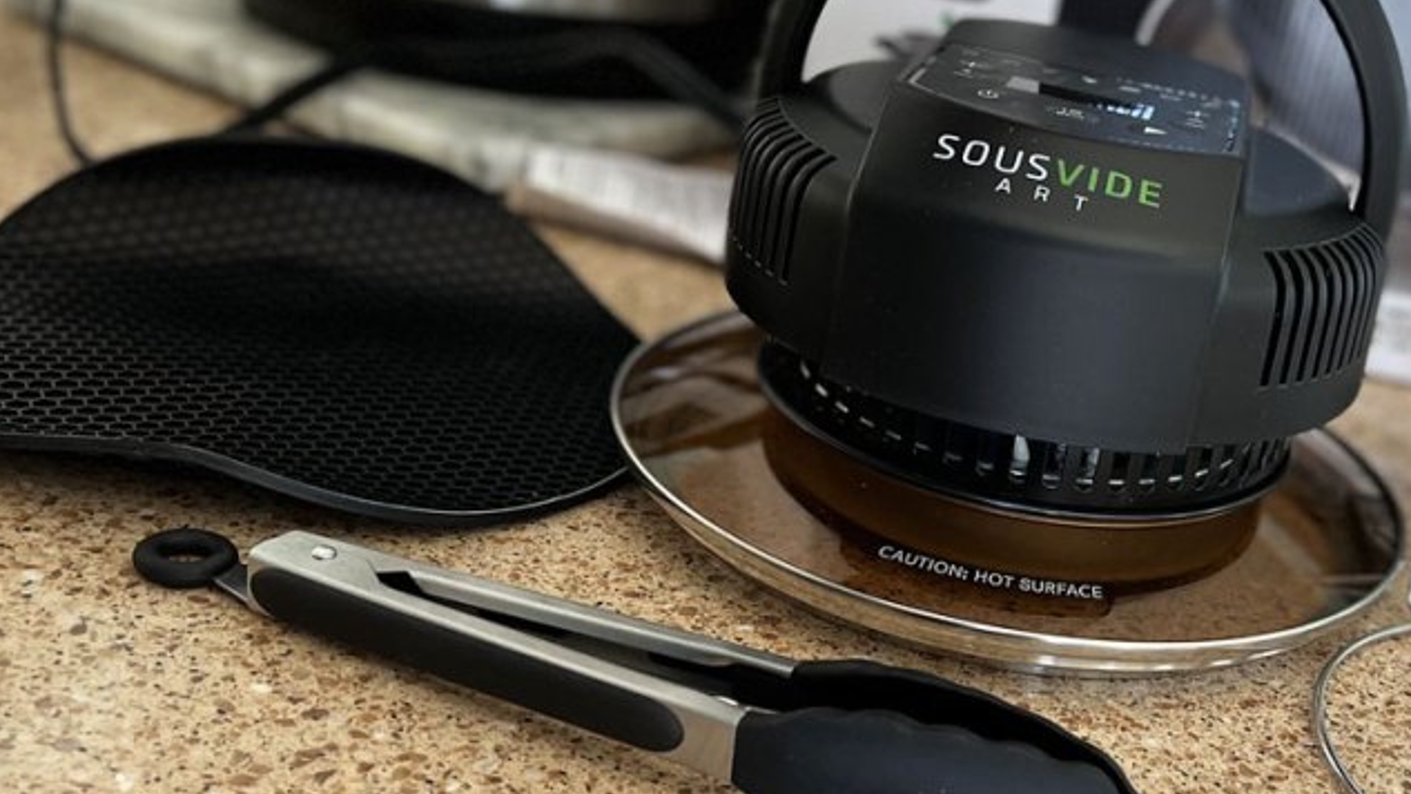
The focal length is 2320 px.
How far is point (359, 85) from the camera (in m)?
0.99
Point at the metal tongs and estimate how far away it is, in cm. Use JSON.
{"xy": [709, 708], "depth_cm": 57.2}
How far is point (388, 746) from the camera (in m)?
0.58
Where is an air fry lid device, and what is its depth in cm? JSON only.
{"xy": [1039, 322], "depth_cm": 61.2}
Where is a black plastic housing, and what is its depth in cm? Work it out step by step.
Location: (1053, 259)
Edge pixels: (736, 197), (1367, 320)
Apparent size = sqrt((1367 - 736)^2 + (320 - 197)^2) = 643 px
Actual size: about 17.3 cm
Distance from the camera = focal length * actual size / apparent size = 2320 * 17.3 / 643 = 62.4 cm
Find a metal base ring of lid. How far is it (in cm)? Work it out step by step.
Location: (975, 603)
Edge pixels: (618, 438), (1358, 609)
Apparent size = sqrt((1358 - 618)^2 + (609 - 438)^2) = 760 px
Actual size: about 22.0 cm
Distance from the camera = focal length * actual size / apparent size = 2320 * 22.0 / 760 = 67.2 cm
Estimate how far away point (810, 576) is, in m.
0.64
